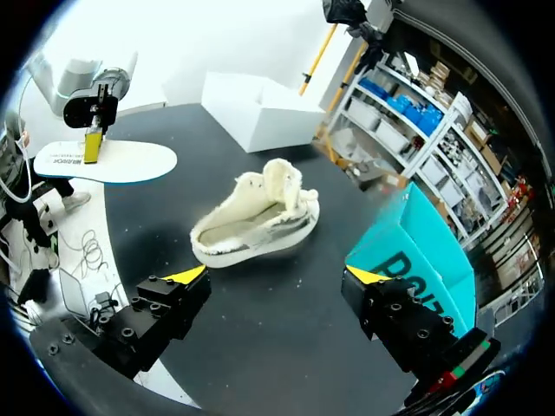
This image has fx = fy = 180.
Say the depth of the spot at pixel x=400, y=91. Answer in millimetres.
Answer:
1695 mm
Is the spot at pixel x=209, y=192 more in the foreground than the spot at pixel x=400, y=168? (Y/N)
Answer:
Y
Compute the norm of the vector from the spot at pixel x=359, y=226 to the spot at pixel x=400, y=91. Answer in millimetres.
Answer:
2456 mm
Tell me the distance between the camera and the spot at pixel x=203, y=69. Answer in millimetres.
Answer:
1122 mm
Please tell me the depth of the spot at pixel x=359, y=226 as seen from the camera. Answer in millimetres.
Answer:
459 mm
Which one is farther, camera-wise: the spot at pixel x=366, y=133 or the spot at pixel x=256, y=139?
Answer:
The spot at pixel x=366, y=133
